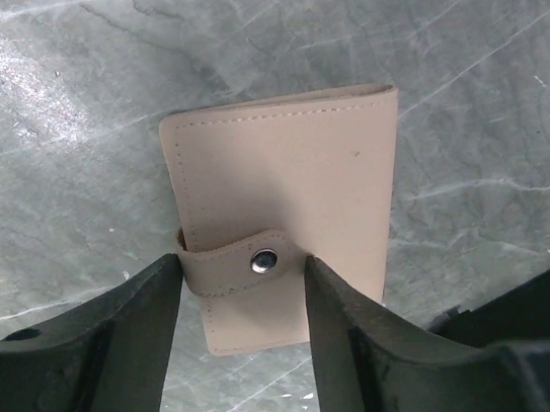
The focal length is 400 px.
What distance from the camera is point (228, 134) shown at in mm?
122

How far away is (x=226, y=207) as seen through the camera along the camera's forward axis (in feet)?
0.438

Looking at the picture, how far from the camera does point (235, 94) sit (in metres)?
0.132

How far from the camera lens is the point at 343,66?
134 mm

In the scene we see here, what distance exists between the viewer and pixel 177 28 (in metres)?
0.120

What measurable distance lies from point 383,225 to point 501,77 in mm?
67

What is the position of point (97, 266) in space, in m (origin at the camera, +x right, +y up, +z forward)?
(-0.071, -0.024, 0.155)

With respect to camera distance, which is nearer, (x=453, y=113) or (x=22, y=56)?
(x=22, y=56)

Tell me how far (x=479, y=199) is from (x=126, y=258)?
5.87 inches

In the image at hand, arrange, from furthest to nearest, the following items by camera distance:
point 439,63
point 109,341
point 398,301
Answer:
point 398,301
point 439,63
point 109,341

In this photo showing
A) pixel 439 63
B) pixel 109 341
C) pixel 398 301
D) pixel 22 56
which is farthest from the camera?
pixel 398 301

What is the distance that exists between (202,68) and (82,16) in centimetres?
3.7

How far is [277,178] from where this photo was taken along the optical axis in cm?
13.2

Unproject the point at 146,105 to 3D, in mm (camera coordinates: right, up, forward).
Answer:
(-42, 33, 129)

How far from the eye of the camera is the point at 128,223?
0.487 feet

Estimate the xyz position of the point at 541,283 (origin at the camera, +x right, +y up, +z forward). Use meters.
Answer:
(0.131, -0.039, 0.199)

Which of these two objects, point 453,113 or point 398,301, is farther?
point 398,301

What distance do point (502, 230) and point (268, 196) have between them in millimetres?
116

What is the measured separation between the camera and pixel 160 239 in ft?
0.505

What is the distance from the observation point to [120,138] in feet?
0.435

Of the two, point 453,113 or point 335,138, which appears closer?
point 335,138

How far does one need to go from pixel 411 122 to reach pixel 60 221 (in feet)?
0.442

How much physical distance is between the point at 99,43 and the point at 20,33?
0.022m
